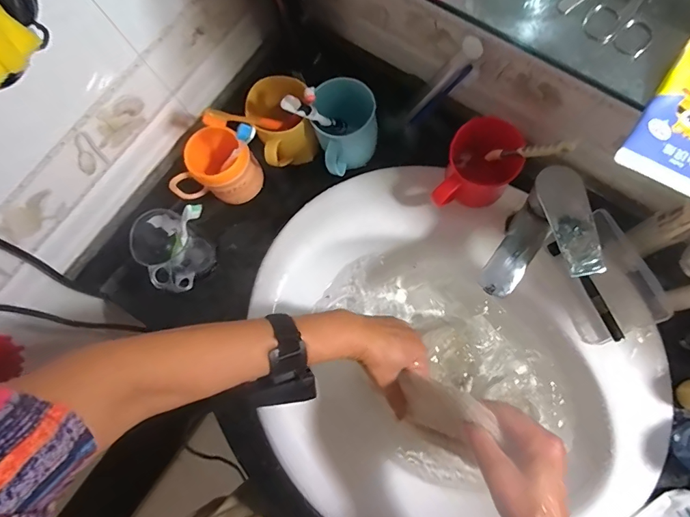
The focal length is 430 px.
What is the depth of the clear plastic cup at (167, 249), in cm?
54.4
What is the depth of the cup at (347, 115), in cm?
56.8
